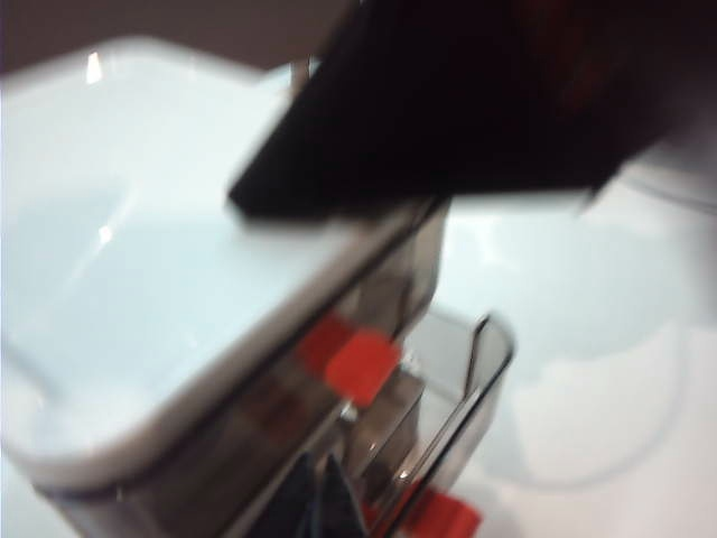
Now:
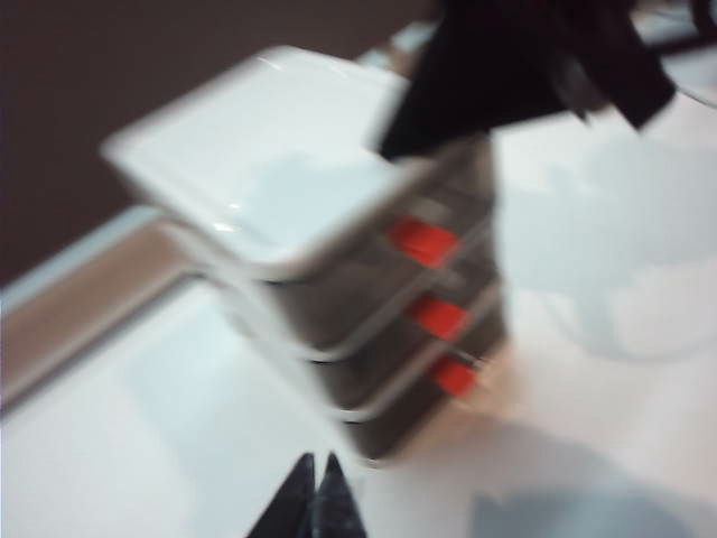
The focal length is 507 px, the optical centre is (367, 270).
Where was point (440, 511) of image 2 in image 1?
out of view
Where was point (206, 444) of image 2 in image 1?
out of view
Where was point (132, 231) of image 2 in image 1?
out of view
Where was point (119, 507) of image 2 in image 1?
out of view
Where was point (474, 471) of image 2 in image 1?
out of view
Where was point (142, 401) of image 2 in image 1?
out of view
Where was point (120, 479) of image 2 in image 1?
out of view
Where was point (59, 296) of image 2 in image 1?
out of view
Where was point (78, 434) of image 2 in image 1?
out of view
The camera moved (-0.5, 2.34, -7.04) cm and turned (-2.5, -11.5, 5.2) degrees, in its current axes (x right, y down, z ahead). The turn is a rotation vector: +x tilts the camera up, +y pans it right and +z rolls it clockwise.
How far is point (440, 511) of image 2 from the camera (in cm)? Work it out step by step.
In image 1: out of view, so can't triangulate
Depth by eye ≈ 25.5 cm
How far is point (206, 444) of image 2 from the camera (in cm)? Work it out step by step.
In image 1: out of view, so can't triangulate
Depth by eye ≈ 31.3 cm
